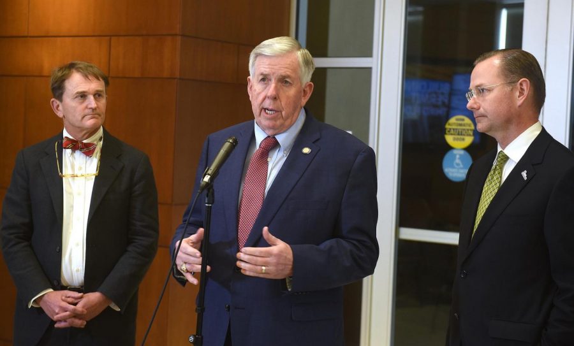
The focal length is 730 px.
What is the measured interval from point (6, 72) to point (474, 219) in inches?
155

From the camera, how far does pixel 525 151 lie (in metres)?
2.62

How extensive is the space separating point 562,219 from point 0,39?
4417mm

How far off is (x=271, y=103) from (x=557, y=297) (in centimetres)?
120

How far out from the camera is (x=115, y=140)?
3.56m

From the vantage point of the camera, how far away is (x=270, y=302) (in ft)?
8.38

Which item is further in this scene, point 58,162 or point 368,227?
point 58,162

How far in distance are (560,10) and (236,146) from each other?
9.20 ft

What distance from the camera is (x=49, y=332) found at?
331 cm

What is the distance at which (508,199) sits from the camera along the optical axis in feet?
8.40

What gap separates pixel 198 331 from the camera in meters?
2.41

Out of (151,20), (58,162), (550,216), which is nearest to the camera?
(550,216)

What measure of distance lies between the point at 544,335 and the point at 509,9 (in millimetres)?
2968

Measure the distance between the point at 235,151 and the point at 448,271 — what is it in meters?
2.79

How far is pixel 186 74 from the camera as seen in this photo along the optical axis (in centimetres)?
484

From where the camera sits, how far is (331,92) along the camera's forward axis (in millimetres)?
5527

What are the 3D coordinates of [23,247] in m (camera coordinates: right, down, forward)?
(-1.21, 0.34, 3.35)

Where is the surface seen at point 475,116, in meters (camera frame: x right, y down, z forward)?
(0.73, -0.22, 2.81)

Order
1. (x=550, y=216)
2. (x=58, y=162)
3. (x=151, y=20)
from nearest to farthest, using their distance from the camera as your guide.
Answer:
(x=550, y=216), (x=58, y=162), (x=151, y=20)

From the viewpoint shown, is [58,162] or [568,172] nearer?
[568,172]

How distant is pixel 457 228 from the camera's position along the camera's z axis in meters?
5.06

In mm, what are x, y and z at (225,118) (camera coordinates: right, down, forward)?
(-436, -384, 5152)
